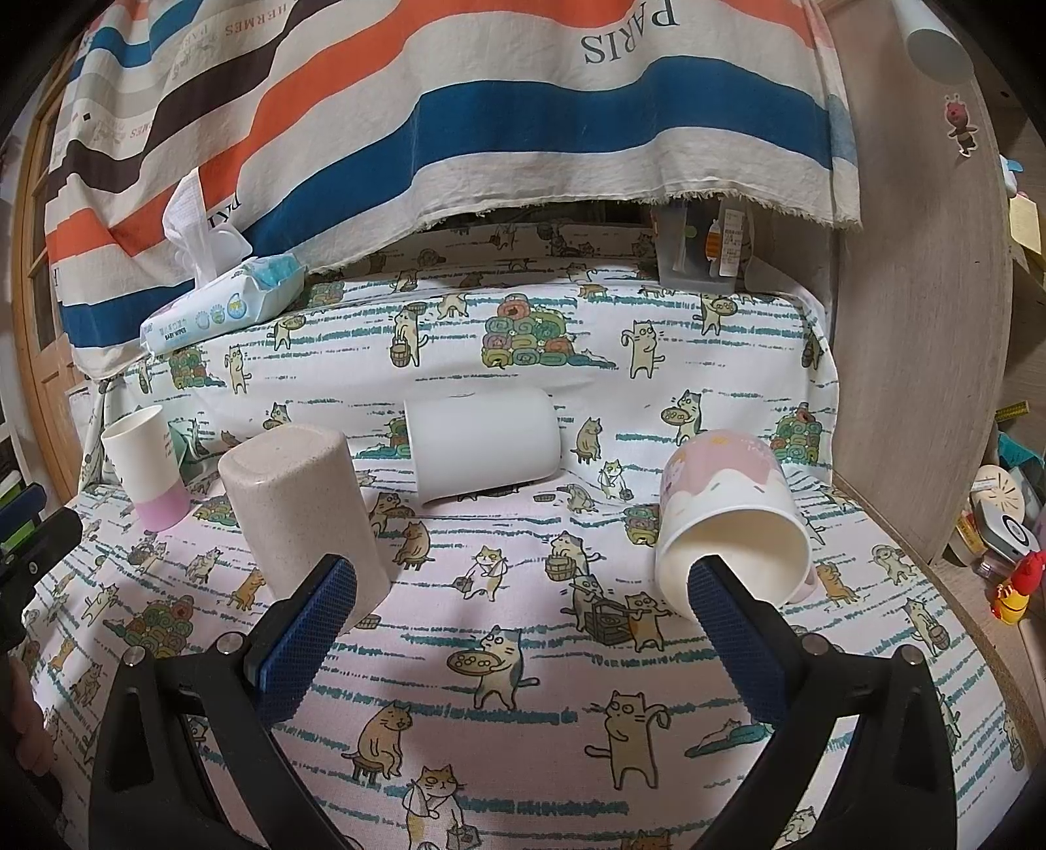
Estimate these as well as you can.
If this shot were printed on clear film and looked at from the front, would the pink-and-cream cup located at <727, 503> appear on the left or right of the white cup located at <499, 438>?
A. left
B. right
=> B
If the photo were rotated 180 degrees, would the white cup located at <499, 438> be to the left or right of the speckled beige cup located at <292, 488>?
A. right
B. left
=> B
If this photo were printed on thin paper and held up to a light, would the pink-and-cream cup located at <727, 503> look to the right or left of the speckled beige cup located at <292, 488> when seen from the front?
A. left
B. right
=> B
